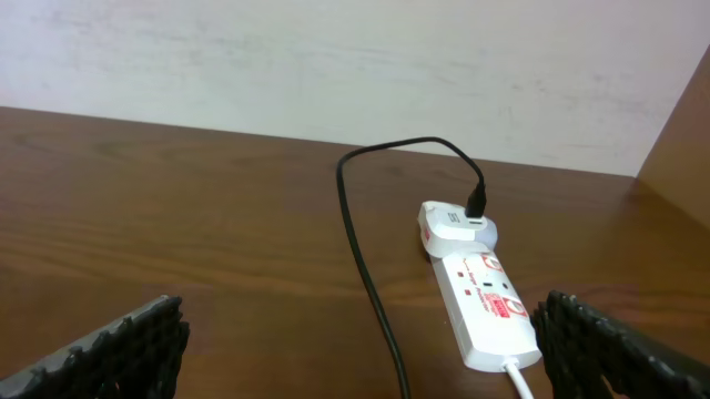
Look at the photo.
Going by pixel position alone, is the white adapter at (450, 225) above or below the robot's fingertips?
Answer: above
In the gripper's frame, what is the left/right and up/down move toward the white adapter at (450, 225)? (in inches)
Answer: 3.8 in to the right / 4.0 in down
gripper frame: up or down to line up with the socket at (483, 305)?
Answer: down
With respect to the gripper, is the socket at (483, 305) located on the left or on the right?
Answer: right
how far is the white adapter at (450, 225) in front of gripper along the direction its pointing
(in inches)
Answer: 9.5 in
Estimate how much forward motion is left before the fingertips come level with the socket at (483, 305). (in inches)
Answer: 6.6 in
